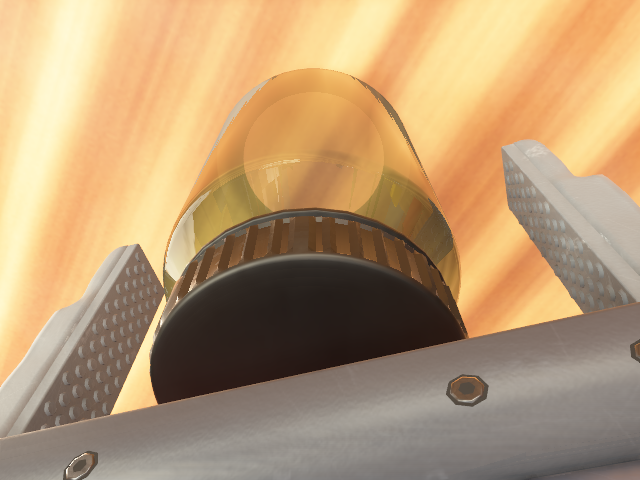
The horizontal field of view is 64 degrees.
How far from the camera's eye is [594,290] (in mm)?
98

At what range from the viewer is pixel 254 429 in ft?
0.209

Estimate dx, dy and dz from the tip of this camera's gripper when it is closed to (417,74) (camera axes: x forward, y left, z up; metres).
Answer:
(0.032, -0.036, 0.056)

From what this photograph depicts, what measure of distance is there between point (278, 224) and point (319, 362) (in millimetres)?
28

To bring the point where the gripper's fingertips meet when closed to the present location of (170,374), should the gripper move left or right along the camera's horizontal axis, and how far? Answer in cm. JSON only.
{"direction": "left", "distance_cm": 2.9}

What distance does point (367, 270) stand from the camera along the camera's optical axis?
8.8cm

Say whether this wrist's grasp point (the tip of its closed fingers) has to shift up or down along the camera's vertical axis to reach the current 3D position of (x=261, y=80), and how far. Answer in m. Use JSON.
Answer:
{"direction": "up", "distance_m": 0.054}

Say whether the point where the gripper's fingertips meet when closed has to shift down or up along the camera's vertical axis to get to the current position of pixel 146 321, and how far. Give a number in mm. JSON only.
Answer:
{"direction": "down", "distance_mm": 29}

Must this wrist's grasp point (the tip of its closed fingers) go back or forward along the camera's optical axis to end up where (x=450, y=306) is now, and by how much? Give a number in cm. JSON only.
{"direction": "back", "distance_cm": 5.7}

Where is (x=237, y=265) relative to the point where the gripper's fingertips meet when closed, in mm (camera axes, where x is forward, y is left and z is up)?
(-68, 14, -9)

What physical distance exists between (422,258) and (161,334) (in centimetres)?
5.2

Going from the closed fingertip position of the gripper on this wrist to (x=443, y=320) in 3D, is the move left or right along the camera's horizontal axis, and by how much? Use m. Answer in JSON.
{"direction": "right", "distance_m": 0.023}

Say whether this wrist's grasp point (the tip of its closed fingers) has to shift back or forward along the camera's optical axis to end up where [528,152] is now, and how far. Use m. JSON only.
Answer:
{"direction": "back", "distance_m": 0.023}

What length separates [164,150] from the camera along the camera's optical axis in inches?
7.98

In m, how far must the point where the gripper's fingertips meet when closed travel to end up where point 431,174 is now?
0.073

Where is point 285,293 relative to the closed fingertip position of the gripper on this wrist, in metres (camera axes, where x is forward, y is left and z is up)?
(-0.066, 0.006, -0.014)

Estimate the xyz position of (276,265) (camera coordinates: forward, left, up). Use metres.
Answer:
(0.087, 0.007, -0.004)

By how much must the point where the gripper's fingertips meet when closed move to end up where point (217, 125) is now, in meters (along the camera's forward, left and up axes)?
(0.042, 0.039, 0.040)

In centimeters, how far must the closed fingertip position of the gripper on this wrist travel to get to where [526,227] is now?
5.9

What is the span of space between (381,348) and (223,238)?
0.038 m
